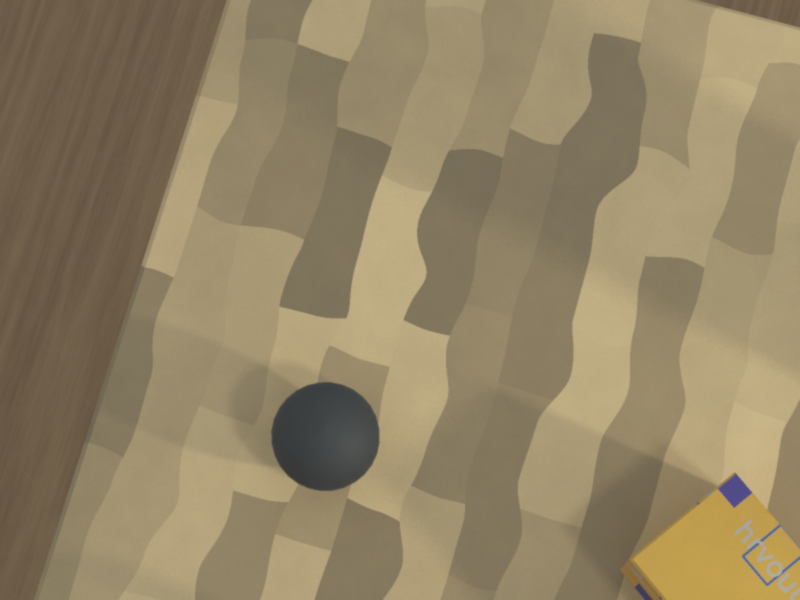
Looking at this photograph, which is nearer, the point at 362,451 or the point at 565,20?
the point at 362,451

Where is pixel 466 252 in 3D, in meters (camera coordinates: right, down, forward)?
(0.025, -0.018, 0.840)

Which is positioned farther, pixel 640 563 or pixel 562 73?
pixel 562 73

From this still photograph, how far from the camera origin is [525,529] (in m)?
0.816

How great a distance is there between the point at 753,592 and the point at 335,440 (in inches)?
6.18

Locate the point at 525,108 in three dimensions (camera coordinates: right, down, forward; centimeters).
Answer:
(4.9, -7.4, 85.3)

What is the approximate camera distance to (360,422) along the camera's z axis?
0.790 metres

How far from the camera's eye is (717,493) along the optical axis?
0.781 m

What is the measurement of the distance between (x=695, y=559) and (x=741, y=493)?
0.095 ft

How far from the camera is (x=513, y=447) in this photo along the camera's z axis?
2.701ft

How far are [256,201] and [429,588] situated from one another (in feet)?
0.533

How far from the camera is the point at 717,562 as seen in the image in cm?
77.5

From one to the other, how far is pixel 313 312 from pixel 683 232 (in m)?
0.145

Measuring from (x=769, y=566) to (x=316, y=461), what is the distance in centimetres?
16.5

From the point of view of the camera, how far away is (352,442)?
2.583ft

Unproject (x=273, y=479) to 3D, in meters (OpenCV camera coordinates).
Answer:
(-0.047, 0.067, 0.821)

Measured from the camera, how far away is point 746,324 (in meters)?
0.833

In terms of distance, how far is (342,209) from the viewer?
0.844m

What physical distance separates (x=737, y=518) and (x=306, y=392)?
0.160m

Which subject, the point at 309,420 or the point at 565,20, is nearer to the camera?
the point at 309,420

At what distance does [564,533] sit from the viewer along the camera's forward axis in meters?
0.816
